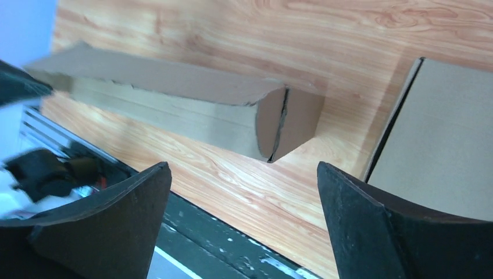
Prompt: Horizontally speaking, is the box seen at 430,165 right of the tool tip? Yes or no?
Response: Yes

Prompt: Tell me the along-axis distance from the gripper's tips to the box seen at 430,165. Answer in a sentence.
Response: The fingertips would draw level with the box seen at 430,165 after a forward move of 0.056 meters.

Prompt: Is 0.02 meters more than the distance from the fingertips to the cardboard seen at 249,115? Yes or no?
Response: No

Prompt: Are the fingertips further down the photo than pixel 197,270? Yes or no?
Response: No.

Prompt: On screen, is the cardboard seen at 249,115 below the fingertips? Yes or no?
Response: No.

